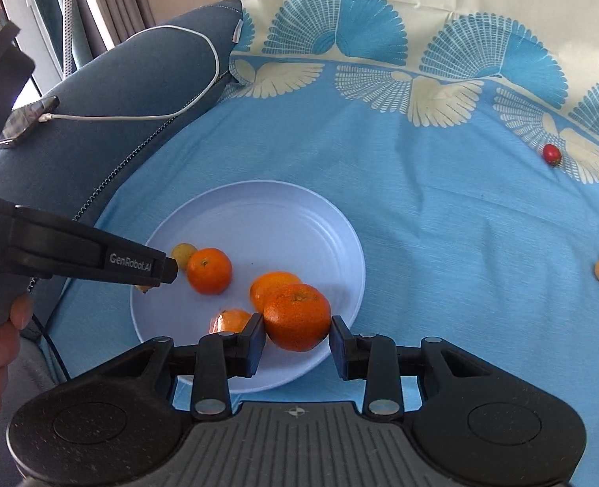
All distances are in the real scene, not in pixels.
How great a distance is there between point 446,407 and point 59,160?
37.7cm

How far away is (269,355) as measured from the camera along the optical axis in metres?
0.205

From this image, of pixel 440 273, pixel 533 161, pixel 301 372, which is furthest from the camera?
pixel 533 161

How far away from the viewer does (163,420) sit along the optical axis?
4.8 cm

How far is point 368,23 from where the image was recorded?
1.321 ft

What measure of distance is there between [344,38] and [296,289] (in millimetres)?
504

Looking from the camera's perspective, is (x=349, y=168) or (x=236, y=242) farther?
(x=349, y=168)

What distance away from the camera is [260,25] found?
44.1 cm

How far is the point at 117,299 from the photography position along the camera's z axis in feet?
0.819

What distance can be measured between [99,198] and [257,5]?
1.446 ft

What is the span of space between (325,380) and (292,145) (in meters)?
0.273

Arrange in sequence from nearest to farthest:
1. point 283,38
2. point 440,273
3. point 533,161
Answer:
point 440,273 → point 533,161 → point 283,38

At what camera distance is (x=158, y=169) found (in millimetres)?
352

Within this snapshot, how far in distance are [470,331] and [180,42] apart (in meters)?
0.537

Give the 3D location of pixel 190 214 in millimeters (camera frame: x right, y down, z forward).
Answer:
(-108, -29, 278)

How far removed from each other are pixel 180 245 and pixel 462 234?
10.50 inches

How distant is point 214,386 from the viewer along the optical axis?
6.5 cm

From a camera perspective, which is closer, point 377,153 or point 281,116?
point 377,153

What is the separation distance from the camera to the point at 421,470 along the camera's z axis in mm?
37

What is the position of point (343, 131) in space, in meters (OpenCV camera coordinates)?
(0.056, -0.143, 0.359)

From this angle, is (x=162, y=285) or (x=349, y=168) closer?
(x=162, y=285)

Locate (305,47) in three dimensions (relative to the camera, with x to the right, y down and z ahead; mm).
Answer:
(12, -370, 469)

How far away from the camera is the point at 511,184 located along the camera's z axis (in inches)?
11.28
